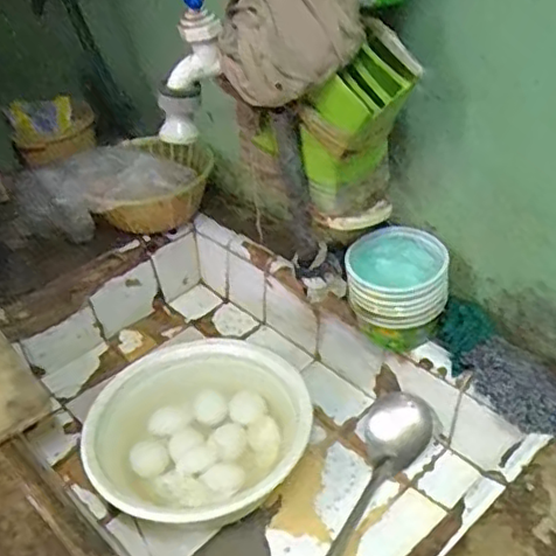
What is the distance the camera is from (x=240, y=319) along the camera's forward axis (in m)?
1.00

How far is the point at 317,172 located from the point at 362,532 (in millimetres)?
390

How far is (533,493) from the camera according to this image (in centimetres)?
63.5

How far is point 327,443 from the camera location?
2.724 ft

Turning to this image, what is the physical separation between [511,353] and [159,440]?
0.41 metres

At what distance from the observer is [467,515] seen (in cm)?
62.5

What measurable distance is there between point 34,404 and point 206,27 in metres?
0.46

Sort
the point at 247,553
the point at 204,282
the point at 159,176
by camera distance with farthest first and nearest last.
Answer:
1. the point at 204,282
2. the point at 159,176
3. the point at 247,553

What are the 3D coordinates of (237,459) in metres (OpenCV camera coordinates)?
(-0.046, 0.207, 0.771)

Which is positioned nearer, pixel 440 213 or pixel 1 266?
pixel 440 213

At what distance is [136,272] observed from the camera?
3.260 feet

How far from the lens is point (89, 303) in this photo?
0.97 metres

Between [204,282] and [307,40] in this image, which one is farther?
[204,282]

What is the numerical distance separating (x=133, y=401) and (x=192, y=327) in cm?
23.2

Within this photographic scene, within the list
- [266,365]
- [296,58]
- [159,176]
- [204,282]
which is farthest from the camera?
[204,282]

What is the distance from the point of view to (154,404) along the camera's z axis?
0.80 metres

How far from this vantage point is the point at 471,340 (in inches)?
29.45

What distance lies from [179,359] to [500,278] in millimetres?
397

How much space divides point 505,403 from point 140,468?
402 millimetres

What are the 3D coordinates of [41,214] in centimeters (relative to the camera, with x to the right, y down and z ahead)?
(-33.0, -8.9, 94.3)

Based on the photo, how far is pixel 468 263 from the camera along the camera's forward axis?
0.78 meters

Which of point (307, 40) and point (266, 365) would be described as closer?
point (307, 40)

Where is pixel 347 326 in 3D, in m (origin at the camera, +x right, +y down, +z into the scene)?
(0.093, 0.065, 0.897)
